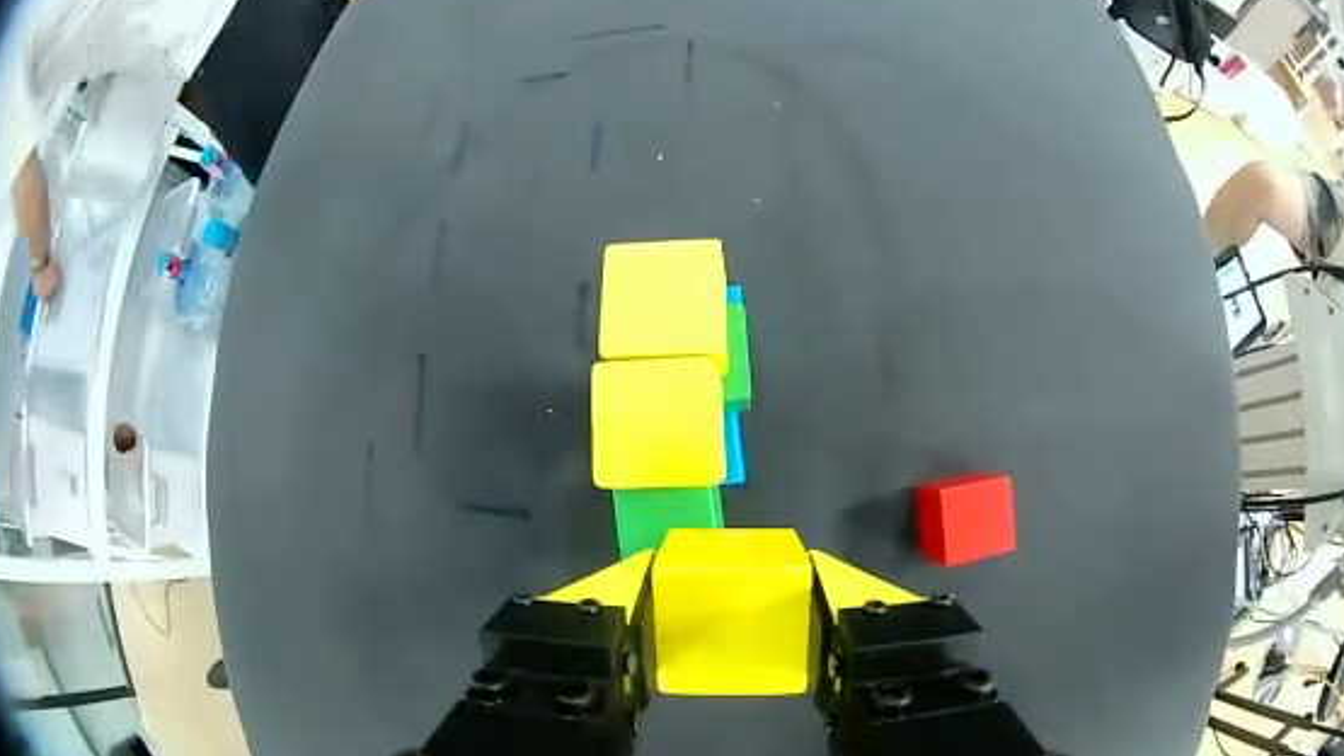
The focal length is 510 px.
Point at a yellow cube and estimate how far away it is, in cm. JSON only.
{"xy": [662, 287], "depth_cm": 12.7}
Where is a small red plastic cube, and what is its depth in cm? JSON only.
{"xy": [962, 512], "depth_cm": 16.8}
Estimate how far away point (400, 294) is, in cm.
22.3
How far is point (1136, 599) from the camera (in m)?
0.181
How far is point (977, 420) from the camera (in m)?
0.204
